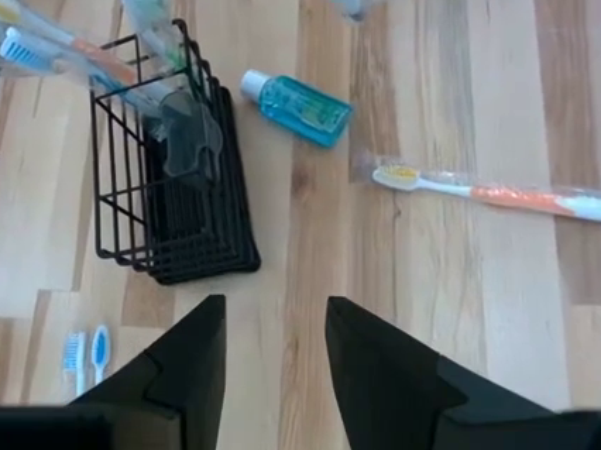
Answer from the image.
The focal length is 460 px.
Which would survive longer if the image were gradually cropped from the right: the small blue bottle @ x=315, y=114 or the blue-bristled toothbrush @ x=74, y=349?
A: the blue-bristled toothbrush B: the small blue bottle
A

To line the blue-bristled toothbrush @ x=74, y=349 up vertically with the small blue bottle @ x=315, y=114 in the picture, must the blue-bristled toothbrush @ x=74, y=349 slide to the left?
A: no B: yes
A

